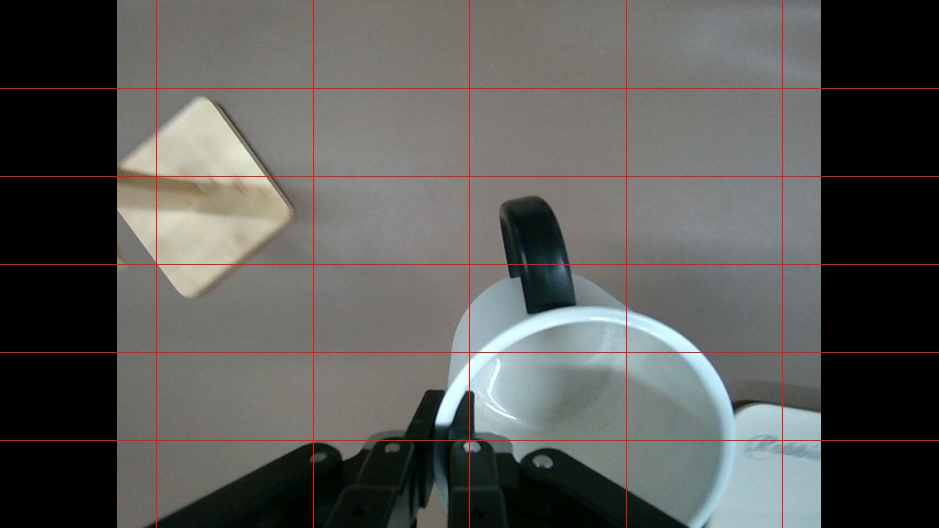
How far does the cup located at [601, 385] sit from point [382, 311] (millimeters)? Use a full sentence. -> distance from point [382, 311] to the cup located at [601, 385] is roughly 299 millimeters
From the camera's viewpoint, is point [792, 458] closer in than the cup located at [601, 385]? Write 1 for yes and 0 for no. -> 0
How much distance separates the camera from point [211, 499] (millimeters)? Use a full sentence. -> Looking through the camera, point [211, 499] is about 95 millimeters away.
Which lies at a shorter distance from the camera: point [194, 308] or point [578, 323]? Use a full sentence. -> Of the two, point [194, 308] and point [578, 323], the one nearest the camera is point [578, 323].
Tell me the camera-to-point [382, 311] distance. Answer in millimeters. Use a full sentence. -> The estimated depth of point [382, 311] from the camera is 462 millimeters.
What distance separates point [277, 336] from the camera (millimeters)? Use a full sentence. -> The distance from the camera to point [277, 336] is 474 millimeters.
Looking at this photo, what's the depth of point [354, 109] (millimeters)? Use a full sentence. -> Point [354, 109] lies at roughly 448 millimeters from the camera.
